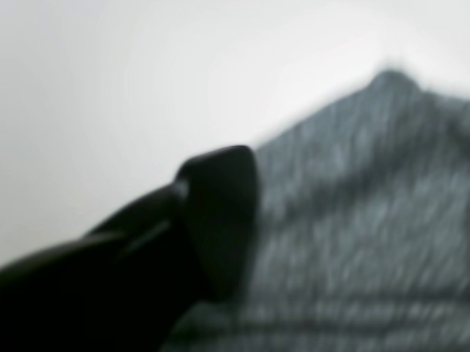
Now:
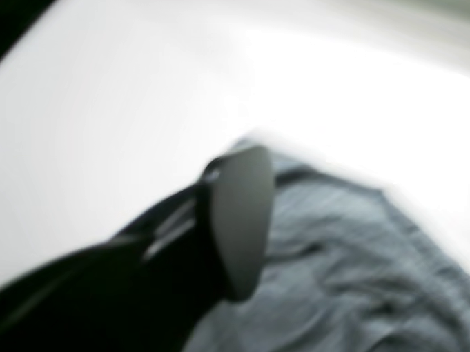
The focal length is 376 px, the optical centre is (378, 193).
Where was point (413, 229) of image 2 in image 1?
out of view
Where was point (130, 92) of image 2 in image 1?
out of view
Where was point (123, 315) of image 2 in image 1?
on the gripper
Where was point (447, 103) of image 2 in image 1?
out of view
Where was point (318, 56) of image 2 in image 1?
out of view
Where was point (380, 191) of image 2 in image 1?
out of view
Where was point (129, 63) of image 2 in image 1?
out of view
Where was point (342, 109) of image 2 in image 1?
out of view
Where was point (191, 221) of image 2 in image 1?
on the gripper
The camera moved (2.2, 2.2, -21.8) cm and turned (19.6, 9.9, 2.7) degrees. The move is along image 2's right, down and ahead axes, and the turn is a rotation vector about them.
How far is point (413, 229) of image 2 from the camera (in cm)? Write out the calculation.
Match in image 1: out of view, so can't triangulate
Depth by eye: about 35.9 cm
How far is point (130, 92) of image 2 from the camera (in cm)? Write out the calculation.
Match in image 1: out of view, so can't triangulate
Depth by eye: about 38.0 cm
